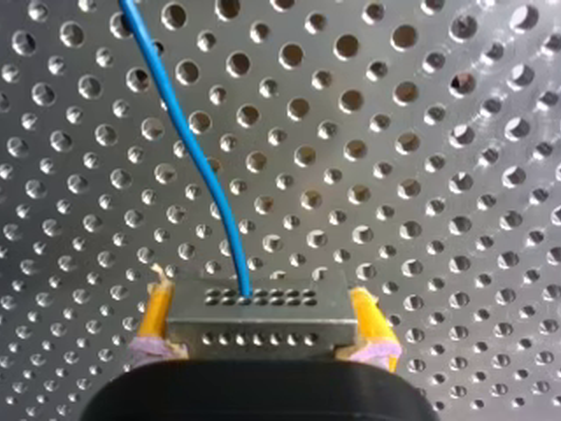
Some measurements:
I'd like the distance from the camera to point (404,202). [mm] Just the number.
224
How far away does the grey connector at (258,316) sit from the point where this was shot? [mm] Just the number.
116
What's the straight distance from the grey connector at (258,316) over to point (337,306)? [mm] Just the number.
18
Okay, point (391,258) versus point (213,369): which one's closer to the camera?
point (213,369)
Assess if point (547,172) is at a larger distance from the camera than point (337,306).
yes
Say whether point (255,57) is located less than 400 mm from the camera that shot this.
yes
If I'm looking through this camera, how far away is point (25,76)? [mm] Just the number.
206
